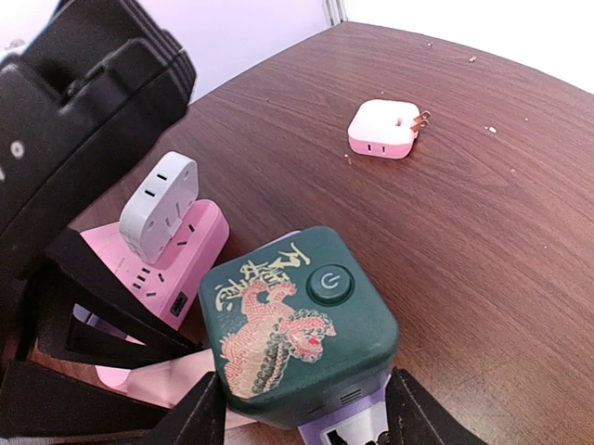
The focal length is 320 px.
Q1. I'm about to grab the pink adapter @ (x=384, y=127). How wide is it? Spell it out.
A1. six centimetres

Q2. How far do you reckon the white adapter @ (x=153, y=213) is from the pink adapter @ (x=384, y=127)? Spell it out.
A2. nineteen centimetres

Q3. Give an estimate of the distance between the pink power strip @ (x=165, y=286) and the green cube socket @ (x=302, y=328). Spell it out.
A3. fourteen centimetres

